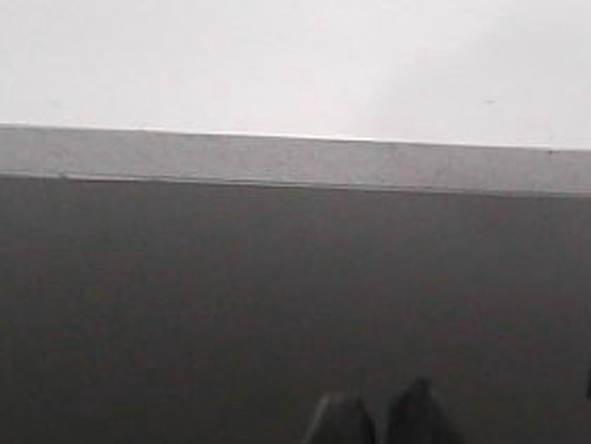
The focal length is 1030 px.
Checking: how far is the spot at 564,61 from my camera right now? I need it in meters.
=> 0.559
Checking: how far is the spot at 145,147 from the spot at 439,74? I need it in meters.
=> 0.163
Give me the depth of the spot at 439,74. I need it in meters.
=> 0.561
